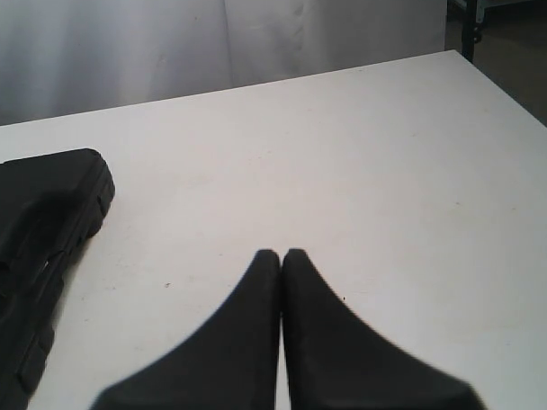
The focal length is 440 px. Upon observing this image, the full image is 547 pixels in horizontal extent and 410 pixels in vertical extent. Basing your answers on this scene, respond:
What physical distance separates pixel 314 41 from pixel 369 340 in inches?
30.14

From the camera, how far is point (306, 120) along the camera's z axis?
21.97 inches

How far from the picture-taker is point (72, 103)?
2.775 feet

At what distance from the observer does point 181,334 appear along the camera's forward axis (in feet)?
1.09

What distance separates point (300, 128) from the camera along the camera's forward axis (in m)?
0.55

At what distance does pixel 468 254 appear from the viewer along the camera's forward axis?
1.157 ft

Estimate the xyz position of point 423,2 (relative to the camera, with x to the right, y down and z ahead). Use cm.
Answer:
(26.0, -35.3, 76.1)

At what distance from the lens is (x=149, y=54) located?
0.79m

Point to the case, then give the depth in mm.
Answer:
(37, 226), 397 mm

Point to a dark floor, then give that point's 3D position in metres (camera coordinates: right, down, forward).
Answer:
(516, 57), at (1.181, -0.715, 2.143)

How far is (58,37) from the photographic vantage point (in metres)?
0.77

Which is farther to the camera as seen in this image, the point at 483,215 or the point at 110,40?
the point at 110,40

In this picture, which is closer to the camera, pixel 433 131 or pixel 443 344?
pixel 443 344

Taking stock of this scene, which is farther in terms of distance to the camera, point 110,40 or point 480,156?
point 110,40

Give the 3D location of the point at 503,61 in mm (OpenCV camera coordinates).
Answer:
(1108, -693, 2127)

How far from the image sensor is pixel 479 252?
0.35 meters

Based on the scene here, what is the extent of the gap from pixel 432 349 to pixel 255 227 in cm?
18.3

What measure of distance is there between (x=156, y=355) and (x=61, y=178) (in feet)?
0.67

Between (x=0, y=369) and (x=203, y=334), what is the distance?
0.27 meters
